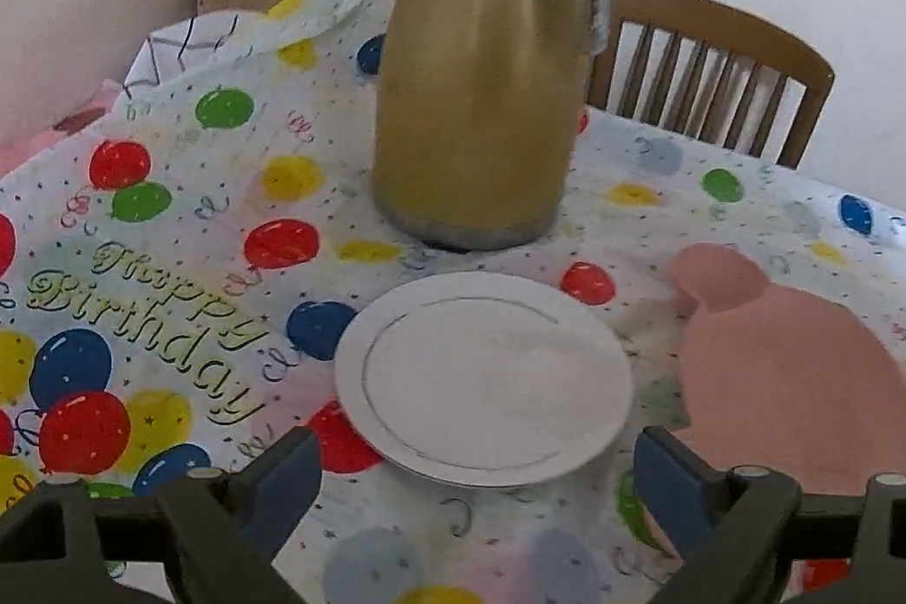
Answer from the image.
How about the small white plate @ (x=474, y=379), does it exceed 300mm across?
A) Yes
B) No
B

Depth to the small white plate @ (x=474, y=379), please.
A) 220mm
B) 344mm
B

